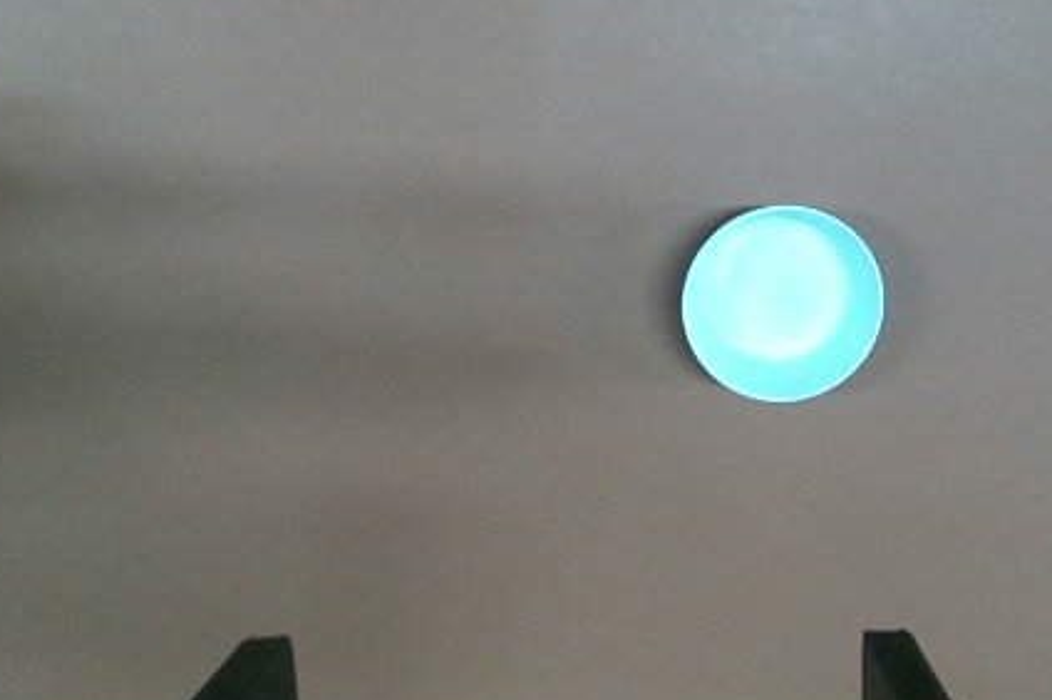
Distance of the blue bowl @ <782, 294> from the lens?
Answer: 601mm
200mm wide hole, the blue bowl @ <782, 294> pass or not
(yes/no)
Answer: yes
